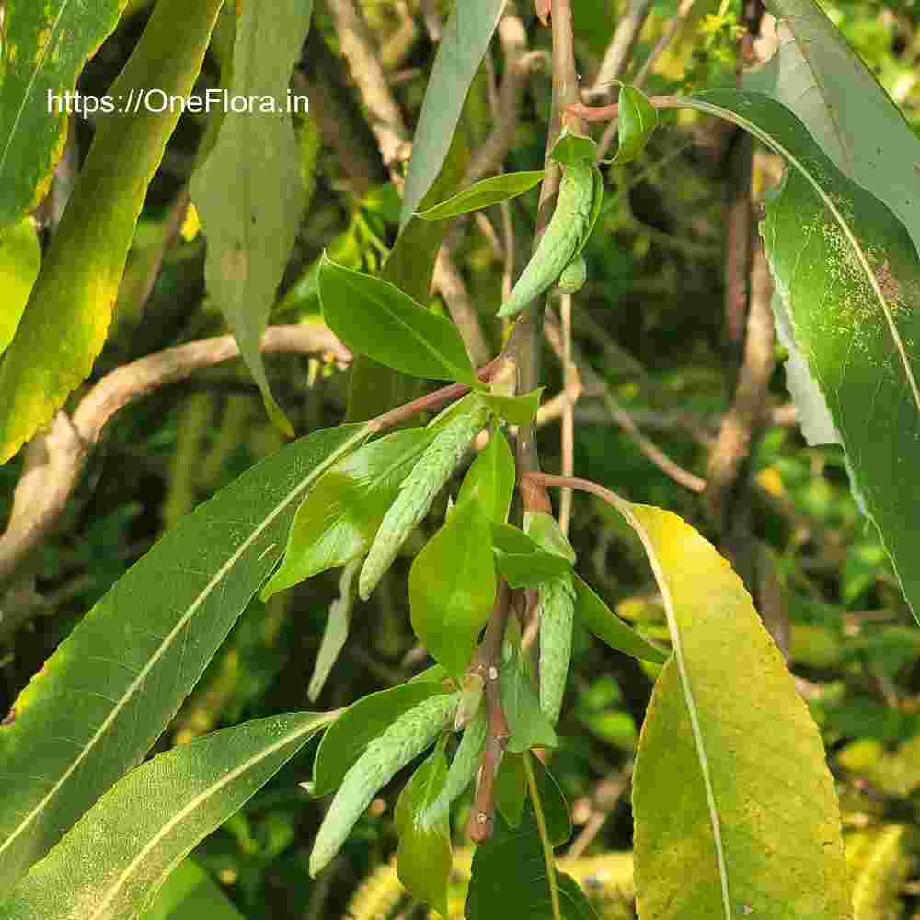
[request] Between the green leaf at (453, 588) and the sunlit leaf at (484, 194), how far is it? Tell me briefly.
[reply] Approximately 7 centimeters.
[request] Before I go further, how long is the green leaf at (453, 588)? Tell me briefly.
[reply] I'd put the green leaf at (453, 588) at 3 centimeters.
